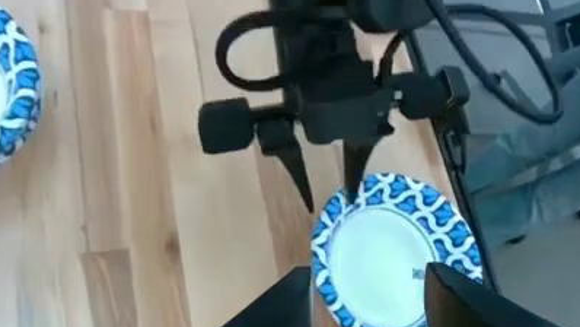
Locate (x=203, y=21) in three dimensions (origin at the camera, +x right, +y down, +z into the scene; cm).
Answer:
(-9.6, -15.9, 55.4)

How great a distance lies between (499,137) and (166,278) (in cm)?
109.2

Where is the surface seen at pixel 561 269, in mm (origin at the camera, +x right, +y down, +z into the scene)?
(1023, 395, 1674)

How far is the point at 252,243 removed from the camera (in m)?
0.458

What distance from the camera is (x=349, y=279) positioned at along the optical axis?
0.463m

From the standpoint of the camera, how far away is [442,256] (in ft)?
1.621

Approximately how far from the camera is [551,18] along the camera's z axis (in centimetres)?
145.7

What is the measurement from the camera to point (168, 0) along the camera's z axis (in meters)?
0.553

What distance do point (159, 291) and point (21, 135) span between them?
16.6cm

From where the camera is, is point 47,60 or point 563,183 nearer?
point 47,60

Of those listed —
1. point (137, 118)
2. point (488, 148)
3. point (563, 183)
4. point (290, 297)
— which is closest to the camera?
point (290, 297)

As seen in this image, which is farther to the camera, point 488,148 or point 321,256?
point 488,148

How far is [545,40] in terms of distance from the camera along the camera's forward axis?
2.113 m

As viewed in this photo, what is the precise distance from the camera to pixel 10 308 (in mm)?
380

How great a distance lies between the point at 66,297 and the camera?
15.51 inches

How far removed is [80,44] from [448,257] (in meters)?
0.437

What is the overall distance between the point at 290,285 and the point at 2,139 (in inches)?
14.04

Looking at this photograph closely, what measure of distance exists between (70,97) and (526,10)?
89.99 inches

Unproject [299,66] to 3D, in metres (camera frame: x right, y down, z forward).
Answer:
(0.007, -0.065, 0.327)

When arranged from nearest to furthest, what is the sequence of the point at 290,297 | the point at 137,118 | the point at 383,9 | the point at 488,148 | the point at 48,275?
the point at 290,297 → the point at 383,9 → the point at 48,275 → the point at 137,118 → the point at 488,148

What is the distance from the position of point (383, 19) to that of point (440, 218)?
0.294 metres

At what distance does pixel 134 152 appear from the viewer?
1.527 feet

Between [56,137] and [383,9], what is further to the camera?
[56,137]
